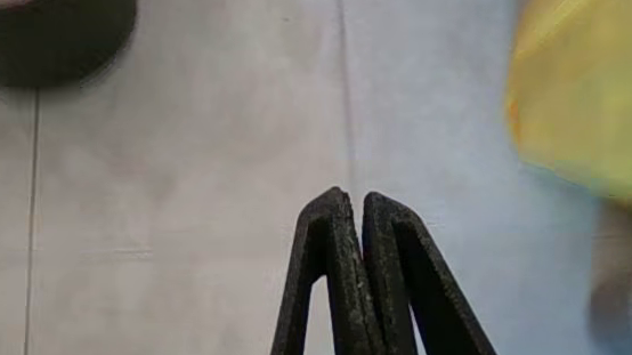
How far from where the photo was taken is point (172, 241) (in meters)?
0.680

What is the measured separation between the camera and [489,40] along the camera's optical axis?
30.30 inches

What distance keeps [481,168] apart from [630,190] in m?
0.144

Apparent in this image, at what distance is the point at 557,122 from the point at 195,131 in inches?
13.26

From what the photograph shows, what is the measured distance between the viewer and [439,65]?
0.757 meters

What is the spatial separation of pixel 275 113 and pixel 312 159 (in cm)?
5.9

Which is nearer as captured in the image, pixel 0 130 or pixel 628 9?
pixel 628 9

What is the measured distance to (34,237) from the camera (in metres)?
0.673

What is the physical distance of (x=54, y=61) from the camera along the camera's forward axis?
0.623 meters

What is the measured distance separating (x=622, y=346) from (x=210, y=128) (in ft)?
1.402

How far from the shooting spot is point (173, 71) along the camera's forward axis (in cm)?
73.8

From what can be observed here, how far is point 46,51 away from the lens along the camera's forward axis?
0.595 meters

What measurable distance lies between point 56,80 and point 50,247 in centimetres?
15.3

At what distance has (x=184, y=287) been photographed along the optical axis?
2.184ft

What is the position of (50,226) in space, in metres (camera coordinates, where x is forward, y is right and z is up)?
(0.677, -0.251, -0.046)

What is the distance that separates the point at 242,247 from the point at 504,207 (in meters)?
0.256

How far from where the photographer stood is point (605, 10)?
0.591 m

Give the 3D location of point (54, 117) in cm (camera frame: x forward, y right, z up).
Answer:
(71.4, -25.8, 5.8)

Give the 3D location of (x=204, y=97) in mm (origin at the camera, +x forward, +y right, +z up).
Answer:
(730, -113, 78)

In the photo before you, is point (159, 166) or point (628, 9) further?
point (159, 166)
